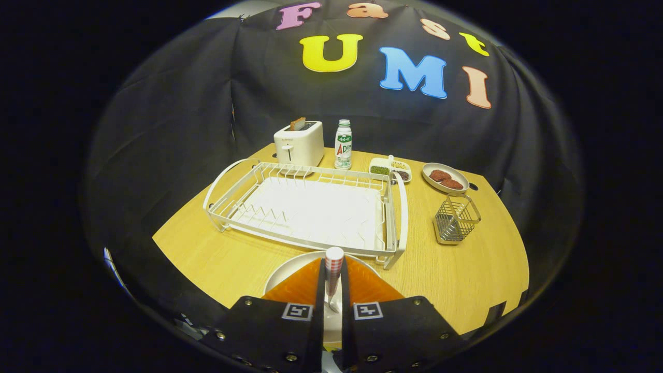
Estimate how far from the lens the shallow bowl at [445, 177] is.
Answer: 51.9 cm
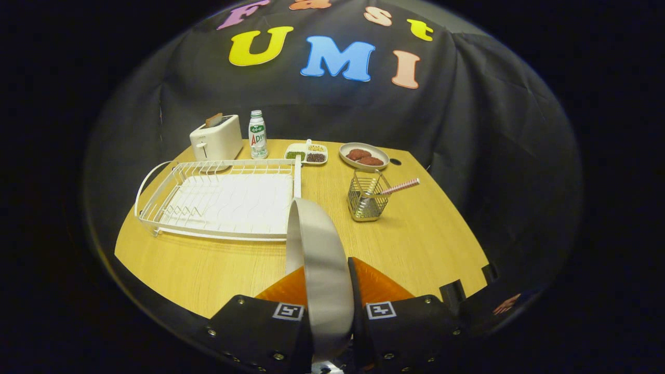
Estimate how far from the lens the spot at [350, 95] is.
Answer: 71.1 cm
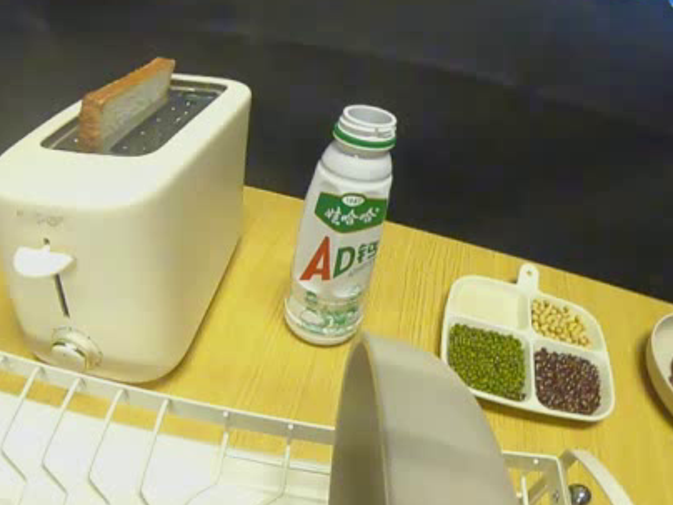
Estimate how far from the lens the white toaster at [119, 220] is.
Answer: 25.9 cm
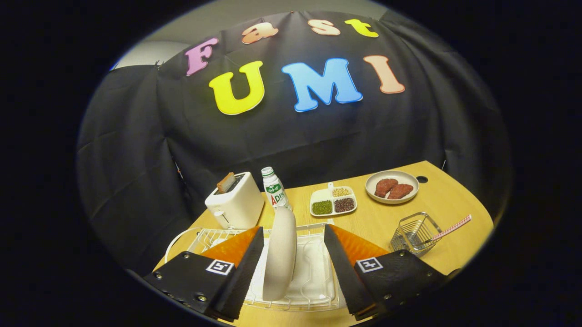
Estimate how far from the lens the spot at [353, 212] is.
Answer: 37.9 cm
